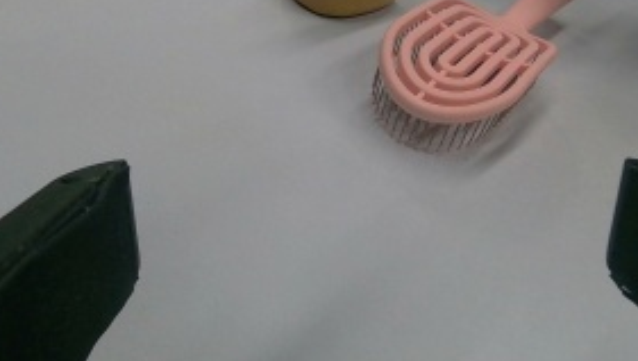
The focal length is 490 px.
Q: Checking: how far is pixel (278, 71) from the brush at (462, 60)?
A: 9.8 cm
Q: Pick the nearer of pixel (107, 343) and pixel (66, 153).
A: pixel (107, 343)
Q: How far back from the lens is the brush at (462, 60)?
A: 24.1 cm
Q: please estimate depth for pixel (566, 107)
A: 28.2 cm
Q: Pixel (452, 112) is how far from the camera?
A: 22.0 cm
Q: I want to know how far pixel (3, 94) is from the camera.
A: 22.8 cm
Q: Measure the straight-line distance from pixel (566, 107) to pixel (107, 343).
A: 26.2 cm
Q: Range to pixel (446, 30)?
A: 25.6 cm
